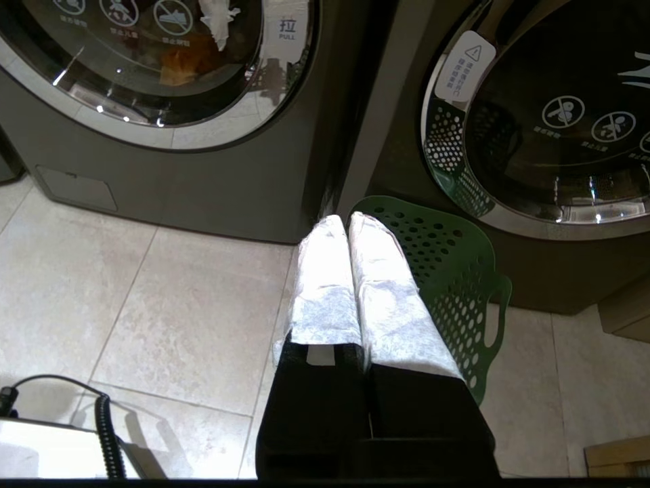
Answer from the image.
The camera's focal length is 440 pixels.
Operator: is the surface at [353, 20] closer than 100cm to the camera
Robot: yes
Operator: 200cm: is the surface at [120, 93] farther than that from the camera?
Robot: no
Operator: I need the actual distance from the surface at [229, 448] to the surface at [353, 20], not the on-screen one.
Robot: 75.4cm
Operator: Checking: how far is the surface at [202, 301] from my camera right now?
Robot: 96.3cm
